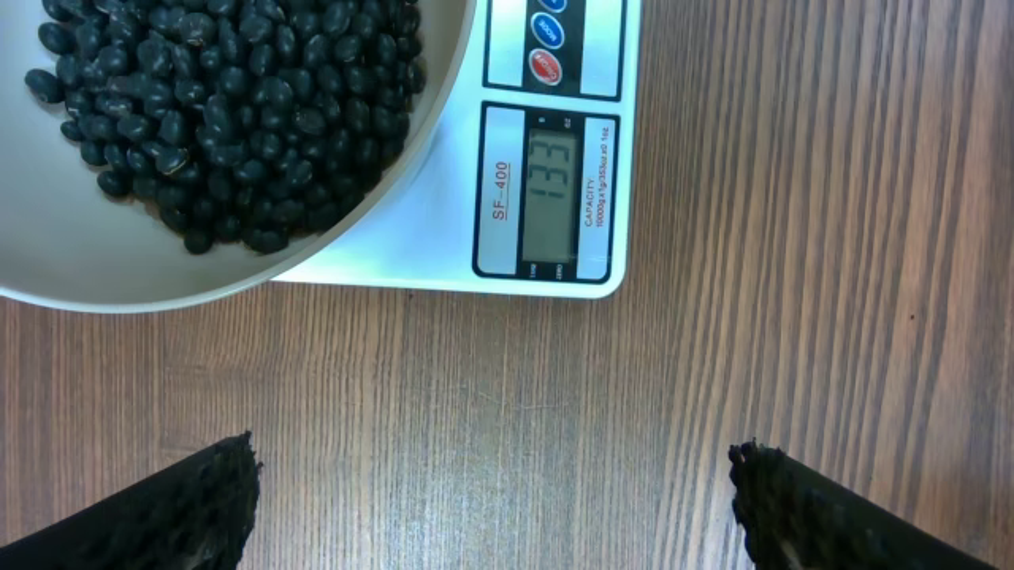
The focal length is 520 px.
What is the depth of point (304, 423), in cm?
21.9
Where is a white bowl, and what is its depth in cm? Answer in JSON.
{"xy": [92, 258], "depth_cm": 14.6}
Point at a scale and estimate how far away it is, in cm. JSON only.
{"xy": [504, 224], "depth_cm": 19.9}
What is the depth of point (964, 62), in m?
0.223
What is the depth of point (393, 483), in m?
0.221
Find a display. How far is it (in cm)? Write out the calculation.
Location: (547, 247)
Endpoints: (547, 262), (552, 131)
Size in the image = sqrt((552 - 547)^2 + (262 - 131)^2) = 131 px
Actual size ≈ 5.1 cm
Distance from the camera = focal length * actual size / size in the image = 520 * 5.1 / 131 = 20.2 cm
